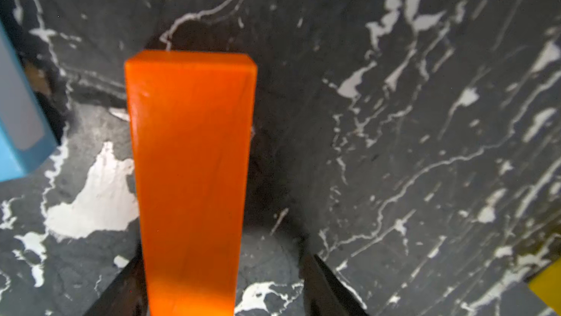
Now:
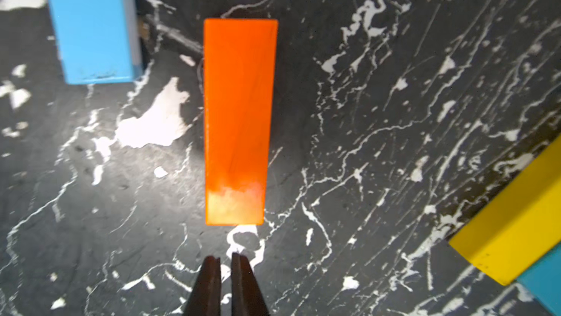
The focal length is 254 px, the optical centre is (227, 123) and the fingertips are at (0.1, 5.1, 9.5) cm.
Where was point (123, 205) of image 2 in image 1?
[84, 303]
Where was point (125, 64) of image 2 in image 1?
[5, 156]
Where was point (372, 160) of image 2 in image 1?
[422, 206]
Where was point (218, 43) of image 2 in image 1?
[150, 104]
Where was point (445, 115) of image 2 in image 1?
[537, 130]
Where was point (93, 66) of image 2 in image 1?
out of view
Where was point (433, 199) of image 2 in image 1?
[509, 239]
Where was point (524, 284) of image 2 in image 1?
out of view
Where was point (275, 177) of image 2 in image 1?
[281, 246]
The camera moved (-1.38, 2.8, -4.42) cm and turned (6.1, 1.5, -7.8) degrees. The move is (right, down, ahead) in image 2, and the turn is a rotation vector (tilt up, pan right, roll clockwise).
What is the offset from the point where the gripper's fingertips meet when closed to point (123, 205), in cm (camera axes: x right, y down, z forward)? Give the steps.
Same point in image 1: (84, 303)
Lens distortion: small
Without the rotation = (84, 303) rotated by (-6.1, -1.5, 7.8) degrees = (35, 326)
Disparity in y = 326 - 205 = 121 px
Pixels from centre = 326 - 123 = 203 px
Depth = (focal length * move down - pixels from centre * move ahead) / disparity = (254 * 2.8 - 203 * (-4.42)) / 121 = (711.2 - (-897.26)) / 121 = 1608.46 / 121 = 13.3 cm
Right of the camera: about -5.4 cm
Down from the camera: about 4.0 cm
From the fingertips = (right, down, depth) - fingertips = (-5.4, 4.0, 13.3) - (0.1, 5.1, 9.5) = (-5.5, -1.1, 3.8) cm
Would the fingertips close on that exact spot? no
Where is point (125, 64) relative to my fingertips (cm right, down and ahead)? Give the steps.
Same point in image 1: (5, 156)
Lens distortion: small
Without the rotation = (5, 156) rotated by (-6.1, -1.5, 7.8) degrees = (-15, 153)
Disparity in x = -15 - 125 = -140 px
Pixels from centre = -15 - 227 = -242 px
Depth = (focal length * move right - pixels from centre * move ahead) / disparity = (254 * (-1.38) - (-242) * (-4.42)) / (-140) = (-350.52 - 1069.64) / (-140) = -1420.16 / (-140) = 10.1 cm
Right of the camera: about -4.1 cm
Down from the camera: about -2.2 cm
From the fingertips = (right, down, depth) - fingertips = (-4.1, -2.2, 10.1) - (0.1, 5.1, 9.5) = (-4.2, -7.3, 0.6) cm
Would the fingertips close on that exact spot? no
